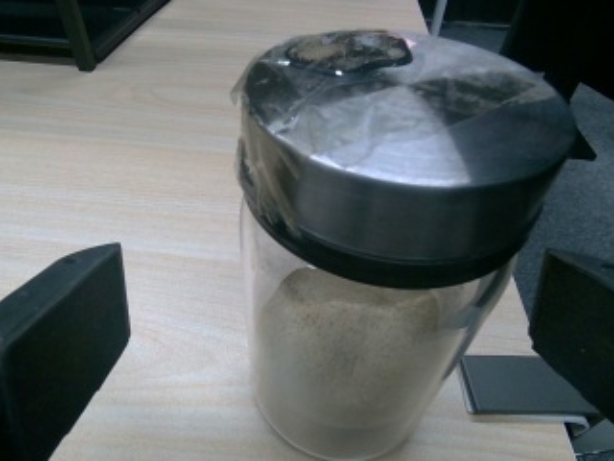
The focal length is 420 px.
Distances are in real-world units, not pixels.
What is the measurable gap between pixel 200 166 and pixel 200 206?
2.9cm

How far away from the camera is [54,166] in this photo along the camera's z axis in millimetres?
189

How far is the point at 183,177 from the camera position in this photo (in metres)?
0.19

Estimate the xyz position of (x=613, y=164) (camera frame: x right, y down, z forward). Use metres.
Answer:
(0.891, -0.194, 1.248)

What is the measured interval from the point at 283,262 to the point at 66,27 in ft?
0.88

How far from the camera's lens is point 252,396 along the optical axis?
0.386 feet

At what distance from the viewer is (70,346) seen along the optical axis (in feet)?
0.20

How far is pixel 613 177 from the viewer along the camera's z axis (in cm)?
119.9

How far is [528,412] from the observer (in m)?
0.12

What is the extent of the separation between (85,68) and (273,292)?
26.3cm

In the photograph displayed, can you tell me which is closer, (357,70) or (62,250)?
(357,70)

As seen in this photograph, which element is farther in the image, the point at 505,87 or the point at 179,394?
the point at 179,394

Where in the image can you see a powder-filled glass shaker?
(382, 239)

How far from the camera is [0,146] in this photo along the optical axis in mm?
198

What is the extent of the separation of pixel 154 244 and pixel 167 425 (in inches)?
2.74

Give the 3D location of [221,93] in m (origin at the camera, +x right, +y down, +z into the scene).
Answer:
(-0.052, -0.083, 0.249)

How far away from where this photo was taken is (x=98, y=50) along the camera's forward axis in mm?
267

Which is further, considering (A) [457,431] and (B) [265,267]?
(A) [457,431]
